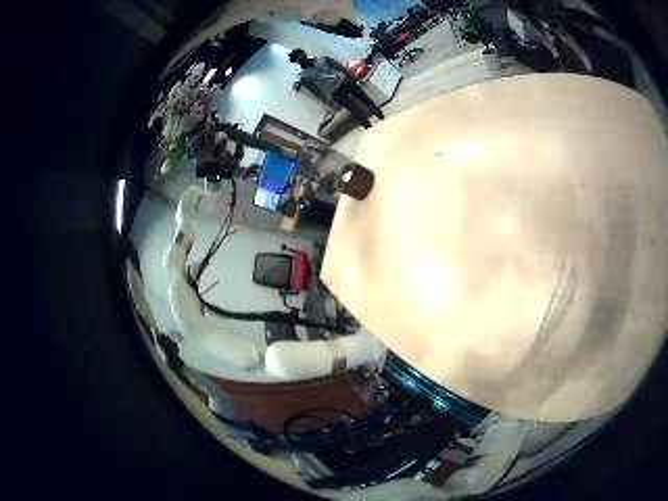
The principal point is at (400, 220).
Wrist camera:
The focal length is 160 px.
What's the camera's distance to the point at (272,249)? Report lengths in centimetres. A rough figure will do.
186

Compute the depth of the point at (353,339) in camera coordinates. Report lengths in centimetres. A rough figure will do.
38

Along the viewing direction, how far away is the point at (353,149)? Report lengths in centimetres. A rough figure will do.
246

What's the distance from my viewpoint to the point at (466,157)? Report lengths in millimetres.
313

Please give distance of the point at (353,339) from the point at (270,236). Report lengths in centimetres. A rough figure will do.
236

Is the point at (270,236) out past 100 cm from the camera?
yes

